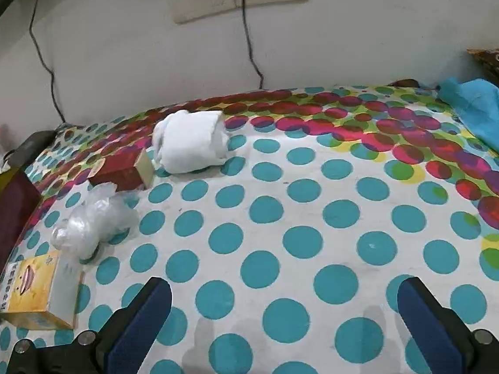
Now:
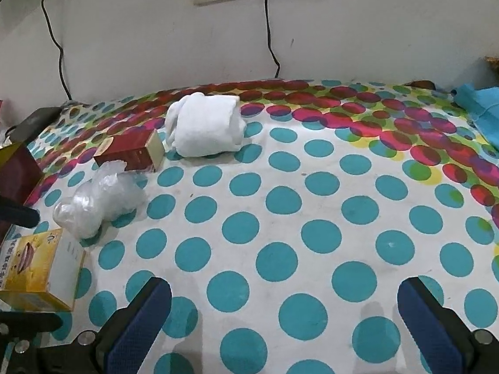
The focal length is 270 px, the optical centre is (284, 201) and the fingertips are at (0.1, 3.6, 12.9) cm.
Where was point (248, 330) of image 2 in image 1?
[234, 335]
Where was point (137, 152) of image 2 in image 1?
[127, 171]
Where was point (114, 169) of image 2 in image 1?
[105, 193]
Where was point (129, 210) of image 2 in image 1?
[122, 230]
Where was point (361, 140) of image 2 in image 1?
[343, 144]
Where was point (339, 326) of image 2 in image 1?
[322, 328]
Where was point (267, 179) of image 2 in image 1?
[251, 190]
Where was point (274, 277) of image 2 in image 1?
[258, 284]
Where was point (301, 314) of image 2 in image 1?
[284, 318]
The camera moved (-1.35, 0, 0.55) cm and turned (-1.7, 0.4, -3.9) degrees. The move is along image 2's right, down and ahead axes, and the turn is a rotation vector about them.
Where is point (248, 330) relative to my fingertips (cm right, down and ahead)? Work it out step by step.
Same point in image 1: (234, 335)
Lens distortion: too large to triangulate
Depth ≈ 12.3 cm
Right of the camera ≈ -1.8 cm
Down from the camera ≈ 6.4 cm
From the fingertips = (right, down, depth) − fingertips = (-1.8, 6.4, 12.3) − (0.1, 3.6, 12.9) = (-1.9, 2.8, -0.6) cm
Would closing now pinch that exact spot? no
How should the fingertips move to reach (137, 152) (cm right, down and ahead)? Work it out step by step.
Same point in image 1: (127, 171)
Lens distortion: too large to triangulate
Depth ≈ 19.9 cm
Right of the camera ≈ -12.3 cm
Down from the camera ≈ -4.2 cm
From the fingertips = (right, down, depth) − fingertips = (-12.3, -4.2, 19.9) − (0.1, 3.6, 12.9) = (-12.4, -7.8, 7.0) cm
Would closing now pinch that exact spot? no
